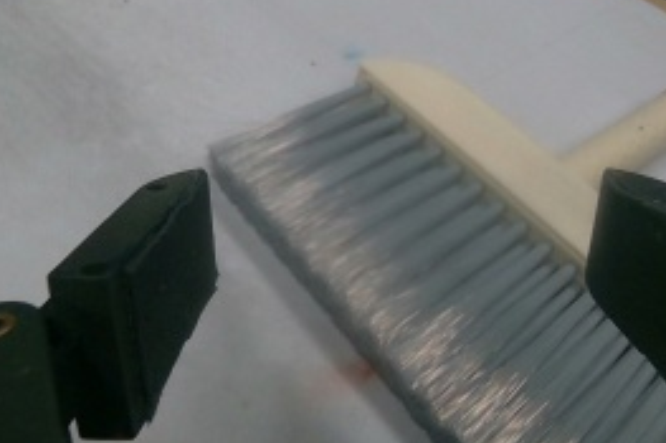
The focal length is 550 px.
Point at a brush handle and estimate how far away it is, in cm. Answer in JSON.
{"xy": [657, 127], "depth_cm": 24.0}
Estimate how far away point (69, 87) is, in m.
0.191
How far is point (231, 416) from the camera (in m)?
0.134
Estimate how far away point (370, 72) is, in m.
0.211
